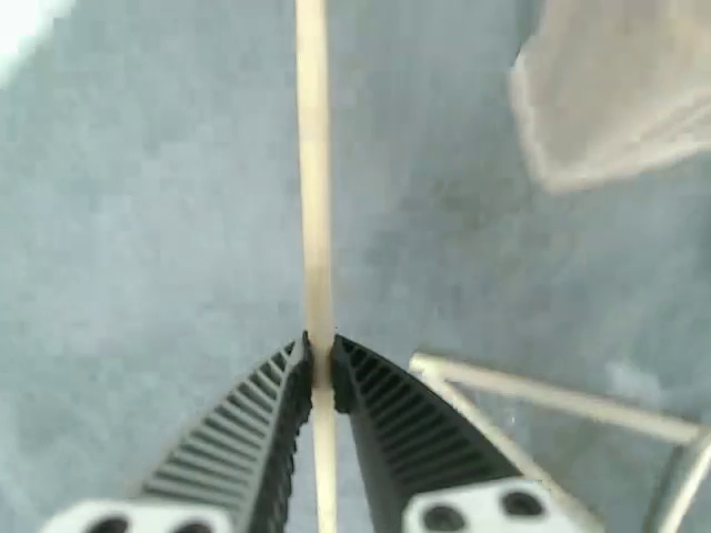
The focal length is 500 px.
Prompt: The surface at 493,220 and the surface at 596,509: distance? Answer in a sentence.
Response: distance from the surface at 493,220 to the surface at 596,509 is roughly 0.152 meters

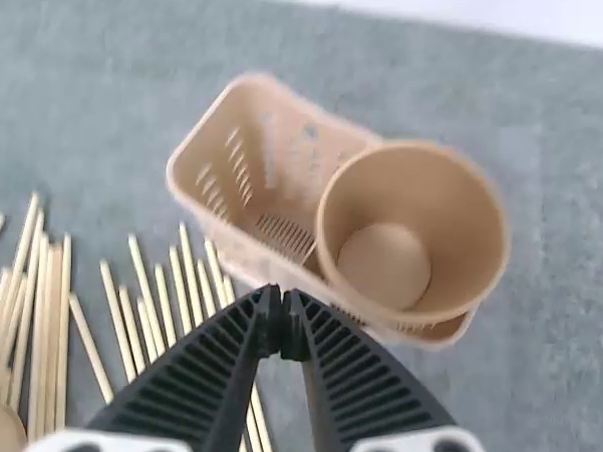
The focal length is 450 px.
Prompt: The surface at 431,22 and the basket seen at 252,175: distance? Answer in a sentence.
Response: distance from the surface at 431,22 to the basket seen at 252,175 is roughly 0.265 meters

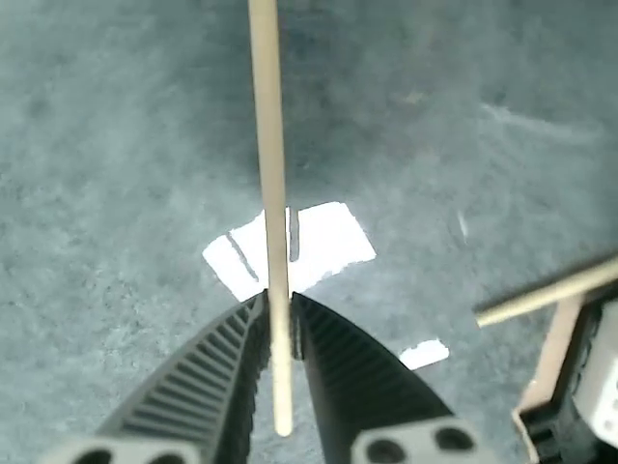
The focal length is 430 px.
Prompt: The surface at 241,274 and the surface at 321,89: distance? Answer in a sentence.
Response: distance from the surface at 241,274 to the surface at 321,89 is roughly 0.074 meters

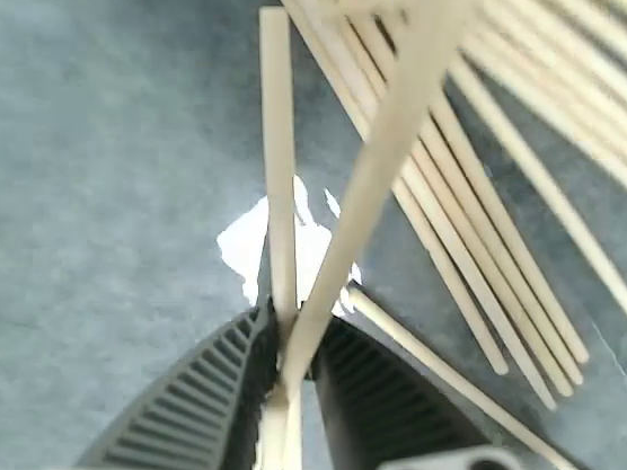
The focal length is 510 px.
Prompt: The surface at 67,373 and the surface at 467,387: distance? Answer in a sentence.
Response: distance from the surface at 67,373 to the surface at 467,387 is roughly 0.161 meters

